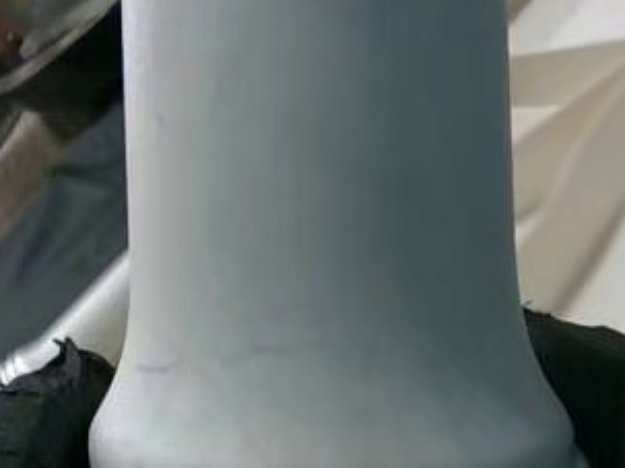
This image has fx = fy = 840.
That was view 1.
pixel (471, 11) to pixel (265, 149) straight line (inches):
0.8
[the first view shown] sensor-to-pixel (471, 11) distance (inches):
2.8
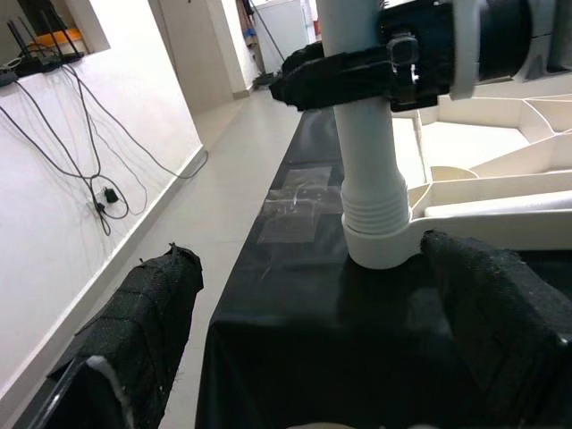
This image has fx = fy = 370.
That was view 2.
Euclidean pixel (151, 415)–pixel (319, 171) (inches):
13.4
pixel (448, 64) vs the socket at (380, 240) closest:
pixel (448, 64)
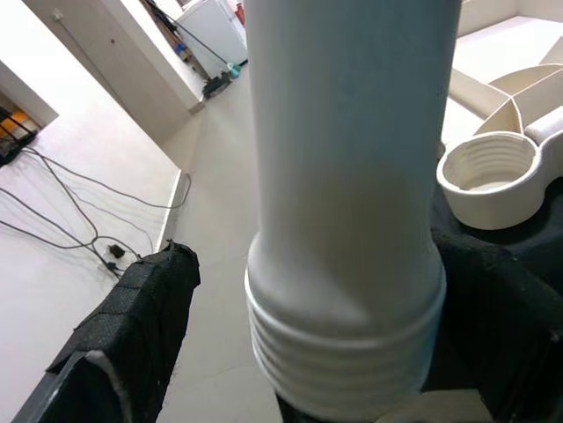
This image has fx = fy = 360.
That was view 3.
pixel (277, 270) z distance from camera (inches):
3.0
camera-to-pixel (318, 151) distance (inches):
2.4
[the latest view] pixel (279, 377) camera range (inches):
3.4
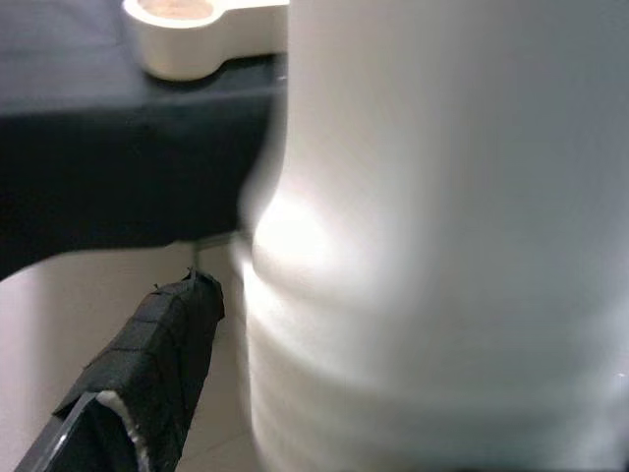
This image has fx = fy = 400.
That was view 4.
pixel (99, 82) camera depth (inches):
8.6
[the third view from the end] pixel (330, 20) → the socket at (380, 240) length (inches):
5.4
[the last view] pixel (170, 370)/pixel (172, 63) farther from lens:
pixel (172, 63)
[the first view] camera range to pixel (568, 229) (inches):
12.1
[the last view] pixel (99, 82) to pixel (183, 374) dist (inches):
8.0
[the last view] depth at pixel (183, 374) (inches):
3.0
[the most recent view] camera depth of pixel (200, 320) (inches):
3.4
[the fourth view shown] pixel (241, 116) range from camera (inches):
8.6
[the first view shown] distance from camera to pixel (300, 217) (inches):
2.6
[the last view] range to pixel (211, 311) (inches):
3.6
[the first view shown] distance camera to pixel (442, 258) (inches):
2.7
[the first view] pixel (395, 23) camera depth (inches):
2.6
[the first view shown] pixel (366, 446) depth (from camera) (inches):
2.5
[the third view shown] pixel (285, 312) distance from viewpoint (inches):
2.9
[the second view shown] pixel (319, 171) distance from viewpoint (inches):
15.5
